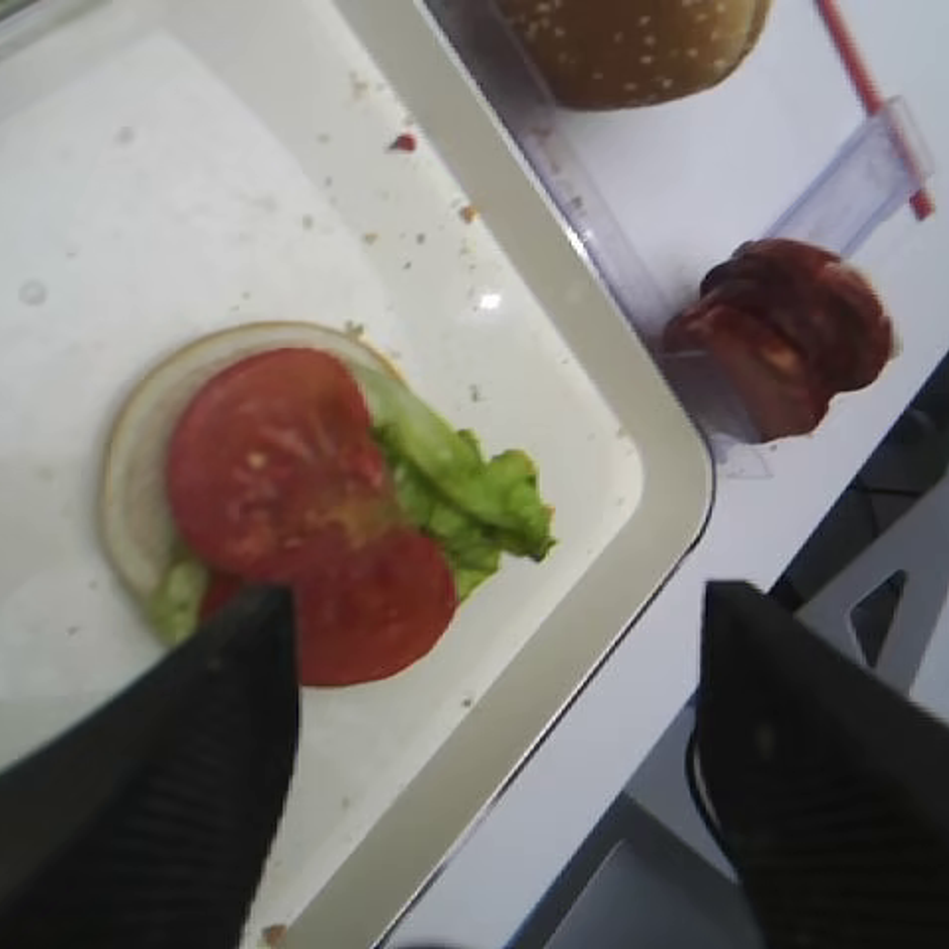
Operator: Does a 1 inch opening suffice to grasp the tomato slice seen at (x=279, y=483) across its width?
Robot: No
Operator: How far from the camera would you say the tomato slice seen at (x=279, y=483) is (inches)? Tell me briefly.
Robot: Its depth is about 9.0 inches.
Operator: Measure the tray seen at (x=169, y=172) to the tomato slice seen at (x=279, y=483), straight line. In inches, please. Tell me briefly.
Robot: It comes to 3.4 inches.
